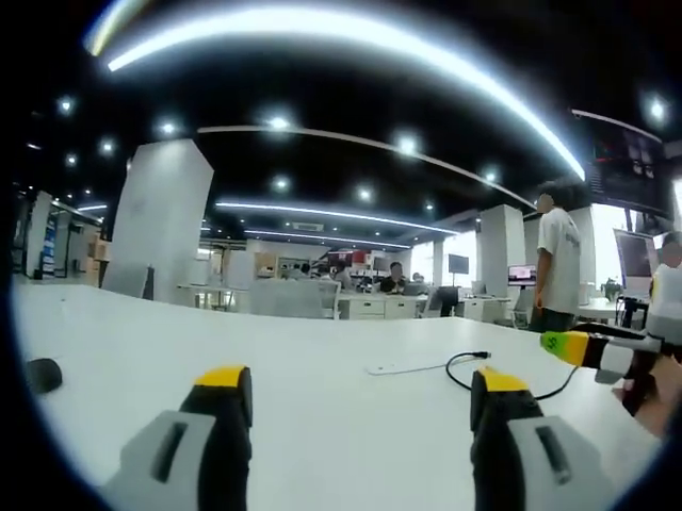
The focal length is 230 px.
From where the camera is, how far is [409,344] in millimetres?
639

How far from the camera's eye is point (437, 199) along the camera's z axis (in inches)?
180.79

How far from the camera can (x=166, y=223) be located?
179.1 centimetres

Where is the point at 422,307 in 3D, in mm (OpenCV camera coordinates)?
(832, 565, 2719)

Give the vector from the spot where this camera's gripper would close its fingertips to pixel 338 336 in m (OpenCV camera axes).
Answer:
(-0.056, 0.189, 0.569)

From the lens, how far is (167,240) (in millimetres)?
1854

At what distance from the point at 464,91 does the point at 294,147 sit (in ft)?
8.40

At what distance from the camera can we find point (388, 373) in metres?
0.41

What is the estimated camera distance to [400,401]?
11.80 inches

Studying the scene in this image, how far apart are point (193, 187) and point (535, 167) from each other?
203.38 inches

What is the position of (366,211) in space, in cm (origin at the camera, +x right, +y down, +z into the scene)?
(23.1, -124.7, 540.2)

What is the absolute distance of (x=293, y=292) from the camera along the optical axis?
3.912 ft

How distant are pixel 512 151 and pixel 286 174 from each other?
3.92 meters

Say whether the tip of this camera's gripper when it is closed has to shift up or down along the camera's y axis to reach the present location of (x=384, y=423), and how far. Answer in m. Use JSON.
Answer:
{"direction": "down", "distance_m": 0.162}

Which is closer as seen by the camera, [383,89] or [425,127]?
[383,89]

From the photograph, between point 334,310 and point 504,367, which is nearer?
point 504,367

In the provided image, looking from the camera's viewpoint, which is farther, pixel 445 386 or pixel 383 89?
pixel 383 89

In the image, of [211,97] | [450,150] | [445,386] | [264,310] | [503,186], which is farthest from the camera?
[503,186]

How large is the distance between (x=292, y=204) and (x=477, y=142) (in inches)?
164.17

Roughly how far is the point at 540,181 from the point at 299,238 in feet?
18.21

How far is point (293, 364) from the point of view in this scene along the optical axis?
42.9 centimetres

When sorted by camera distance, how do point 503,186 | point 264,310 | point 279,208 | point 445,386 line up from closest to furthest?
point 445,386, point 264,310, point 503,186, point 279,208

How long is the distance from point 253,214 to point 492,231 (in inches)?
218.85

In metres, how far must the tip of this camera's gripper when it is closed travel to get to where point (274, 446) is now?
0.18

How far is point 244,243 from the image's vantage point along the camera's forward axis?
5299mm

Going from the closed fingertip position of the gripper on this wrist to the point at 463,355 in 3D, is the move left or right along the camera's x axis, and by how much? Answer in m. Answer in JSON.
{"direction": "right", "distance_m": 0.262}

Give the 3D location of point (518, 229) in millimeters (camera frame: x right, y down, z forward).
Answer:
(3327, -678, 3720)
